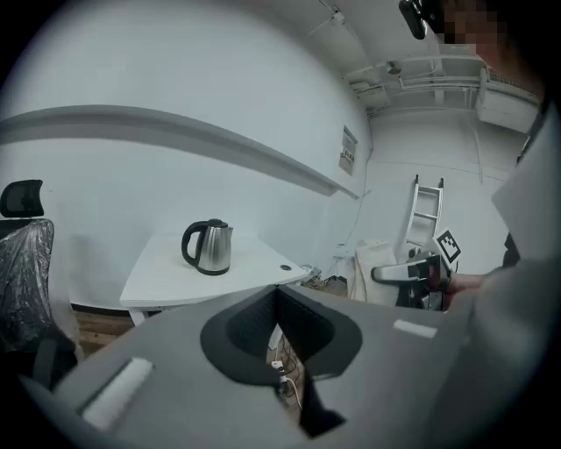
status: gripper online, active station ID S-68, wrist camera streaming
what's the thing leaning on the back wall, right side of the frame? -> a ladder
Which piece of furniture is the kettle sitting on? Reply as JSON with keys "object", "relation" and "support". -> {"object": "kettle", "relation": "on", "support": "white table"}
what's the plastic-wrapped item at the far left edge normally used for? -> sitting on
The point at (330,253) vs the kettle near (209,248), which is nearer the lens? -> The kettle near (209,248).
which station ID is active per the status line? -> The active station ID is S-68.
